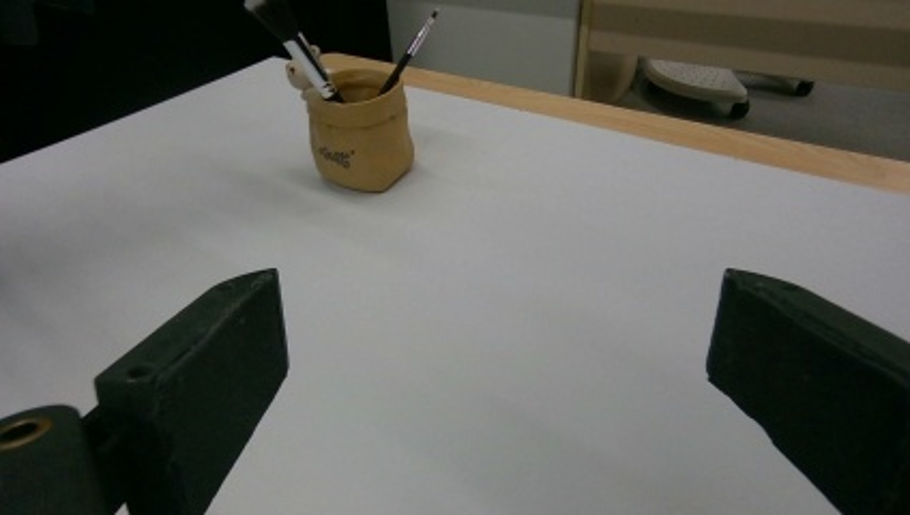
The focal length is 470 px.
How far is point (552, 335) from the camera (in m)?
0.259
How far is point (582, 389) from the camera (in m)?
0.232
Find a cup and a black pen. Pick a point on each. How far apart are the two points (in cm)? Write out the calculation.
Cup: at (361, 144), depth ≈ 34.9 cm
Black pen: at (426, 28), depth ≈ 34.9 cm
Difference in the image plane ≈ 10.0 cm
Depth difference = 34.9 - 34.9 = 0.0 cm
Total distance = sqrt(difference in the image plane^2 + depth difference^2) = sqrt(10.0^2 + 0.0^2) = 10.0 cm
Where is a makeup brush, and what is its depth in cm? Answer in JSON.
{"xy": [282, 26], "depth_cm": 30.4}
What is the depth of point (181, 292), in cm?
30.6
